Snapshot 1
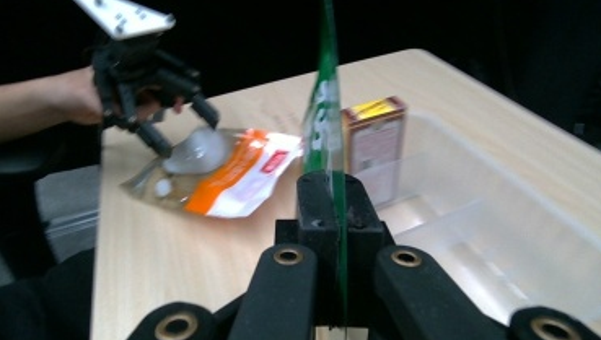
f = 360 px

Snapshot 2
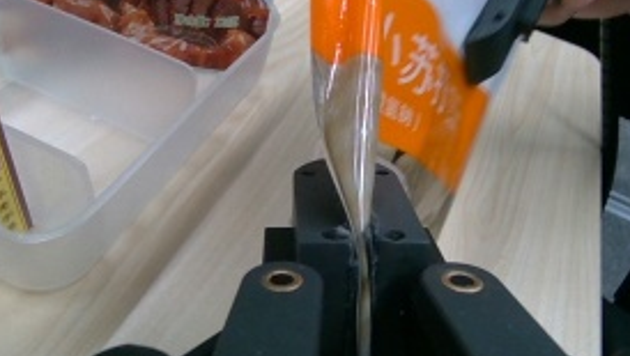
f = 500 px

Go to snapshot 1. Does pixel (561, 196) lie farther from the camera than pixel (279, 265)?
Yes.
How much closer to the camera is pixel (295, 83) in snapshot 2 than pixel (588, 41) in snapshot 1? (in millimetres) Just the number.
810
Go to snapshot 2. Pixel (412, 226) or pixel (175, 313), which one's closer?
pixel (412, 226)
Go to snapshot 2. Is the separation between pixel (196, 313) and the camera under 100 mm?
No.
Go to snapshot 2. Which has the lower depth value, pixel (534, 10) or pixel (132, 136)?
pixel (534, 10)
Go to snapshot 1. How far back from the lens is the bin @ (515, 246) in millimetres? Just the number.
309
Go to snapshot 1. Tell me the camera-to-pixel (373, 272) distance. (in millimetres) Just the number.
77
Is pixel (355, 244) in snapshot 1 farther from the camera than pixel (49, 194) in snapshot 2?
No.
